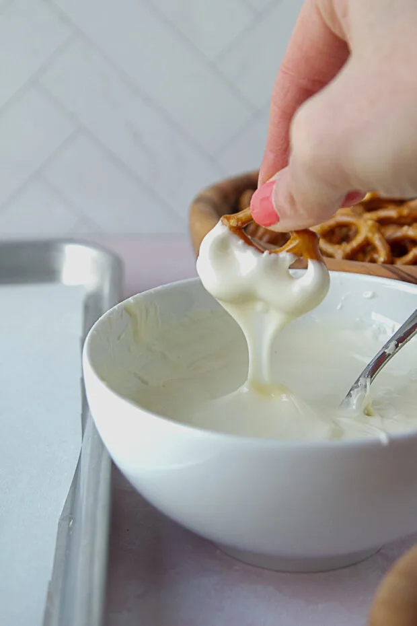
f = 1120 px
[request] Find the depth of the baked pretzel located at (290, 246). Give it in mm. No need to be exact. Just the number.
[reply] 413
